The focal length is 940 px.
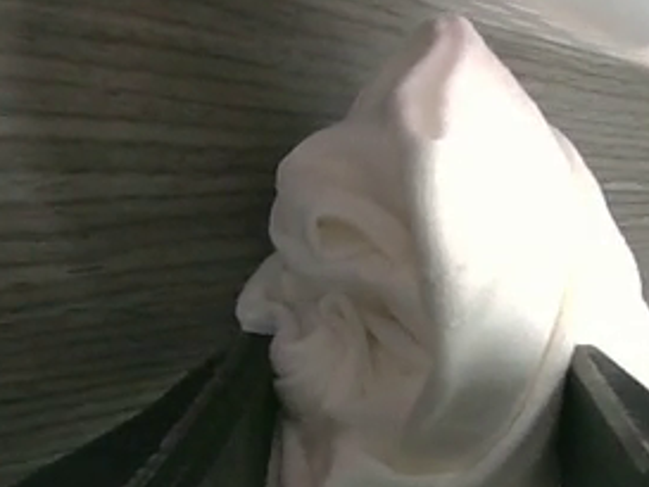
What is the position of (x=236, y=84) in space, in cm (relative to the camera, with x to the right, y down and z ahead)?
(-1.4, -2.7, 15.9)

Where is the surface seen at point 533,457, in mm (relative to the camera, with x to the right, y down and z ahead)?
(29, 30, 128)

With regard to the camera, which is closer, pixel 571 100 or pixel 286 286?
pixel 286 286

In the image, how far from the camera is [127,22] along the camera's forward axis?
14.2 cm

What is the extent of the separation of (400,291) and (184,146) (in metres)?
0.050

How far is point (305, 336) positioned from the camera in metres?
0.132

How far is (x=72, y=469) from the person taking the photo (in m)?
0.096

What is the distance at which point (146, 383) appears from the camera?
15.0cm

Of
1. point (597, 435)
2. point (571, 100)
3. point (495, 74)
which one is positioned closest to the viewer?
point (597, 435)

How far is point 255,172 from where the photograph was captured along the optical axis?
0.163 meters

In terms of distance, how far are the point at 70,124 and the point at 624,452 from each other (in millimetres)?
88

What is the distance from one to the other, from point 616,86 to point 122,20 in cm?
16.8

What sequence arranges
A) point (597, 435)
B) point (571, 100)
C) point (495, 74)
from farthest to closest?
1. point (571, 100)
2. point (495, 74)
3. point (597, 435)

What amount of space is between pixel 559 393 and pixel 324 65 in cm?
7.7

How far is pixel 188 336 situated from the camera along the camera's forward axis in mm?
155

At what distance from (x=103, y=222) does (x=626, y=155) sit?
180 millimetres

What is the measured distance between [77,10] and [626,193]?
187 mm

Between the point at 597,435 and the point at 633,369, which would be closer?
the point at 597,435

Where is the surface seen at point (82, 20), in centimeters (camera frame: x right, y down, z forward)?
(-3.4, -3.2, 13.7)

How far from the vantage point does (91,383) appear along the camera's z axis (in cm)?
14.3

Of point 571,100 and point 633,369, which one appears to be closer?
point 633,369

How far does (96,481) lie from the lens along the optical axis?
0.303 feet

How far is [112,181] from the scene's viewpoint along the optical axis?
0.142 m
